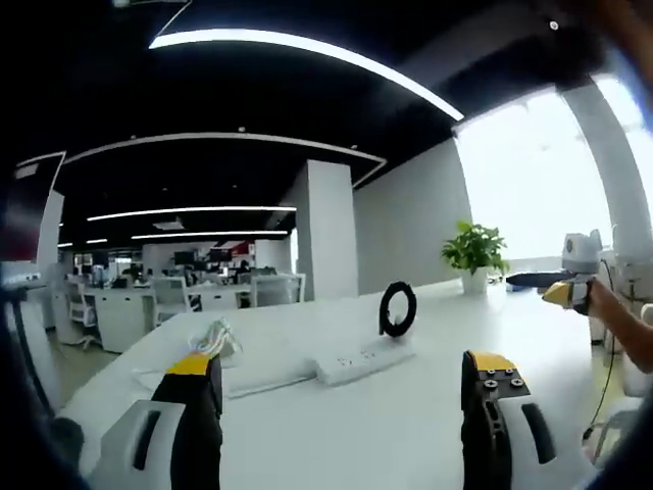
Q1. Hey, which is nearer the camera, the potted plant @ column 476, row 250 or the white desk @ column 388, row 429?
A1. The white desk

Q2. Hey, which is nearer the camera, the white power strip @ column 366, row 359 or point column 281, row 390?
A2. Point column 281, row 390

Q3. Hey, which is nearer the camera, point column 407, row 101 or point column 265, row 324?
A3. Point column 265, row 324

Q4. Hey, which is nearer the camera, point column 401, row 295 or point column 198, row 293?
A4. Point column 401, row 295

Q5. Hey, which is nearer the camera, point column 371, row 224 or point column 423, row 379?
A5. Point column 423, row 379

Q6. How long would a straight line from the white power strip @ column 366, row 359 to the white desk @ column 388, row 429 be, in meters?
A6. Roughly 0.151 metres

